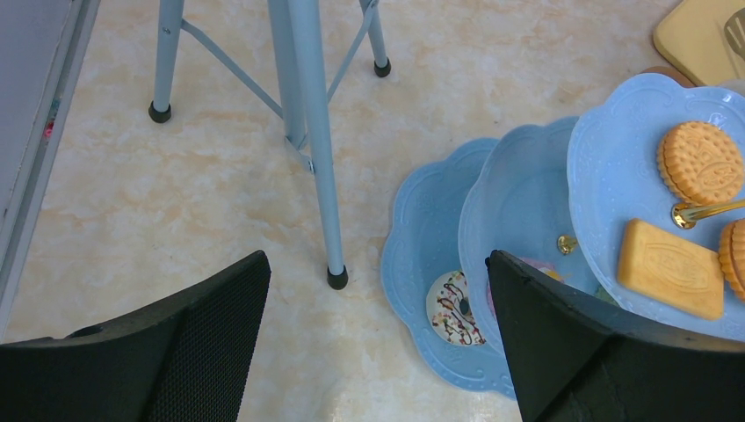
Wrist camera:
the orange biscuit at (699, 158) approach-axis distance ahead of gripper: 0.069 m
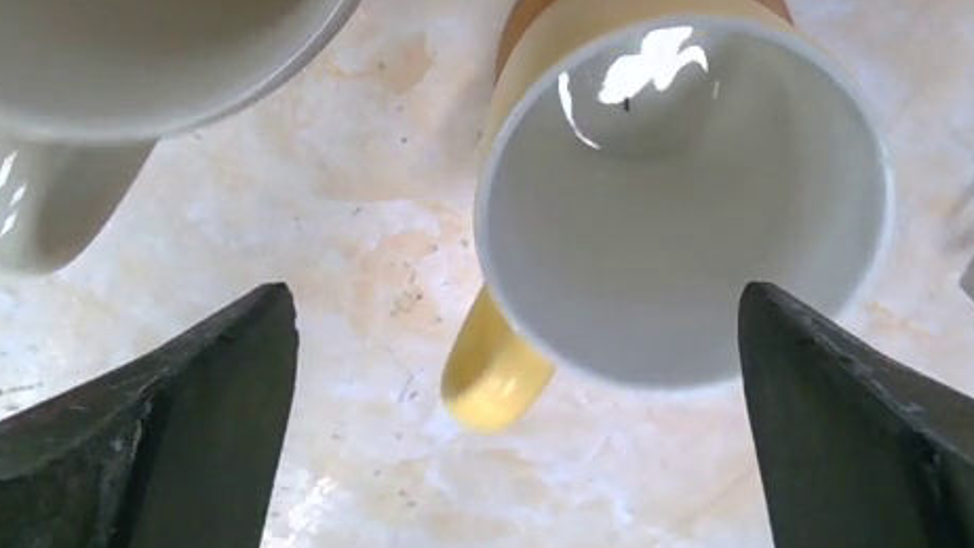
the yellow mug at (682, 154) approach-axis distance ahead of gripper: 0.098 m
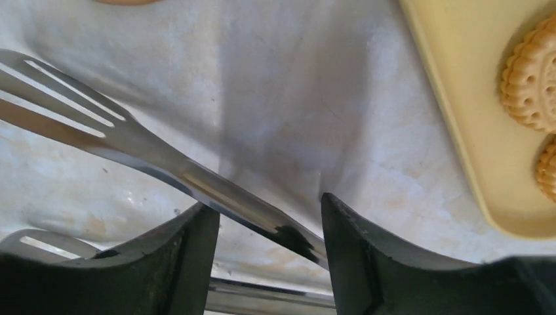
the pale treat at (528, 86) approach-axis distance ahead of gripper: 0.006 m
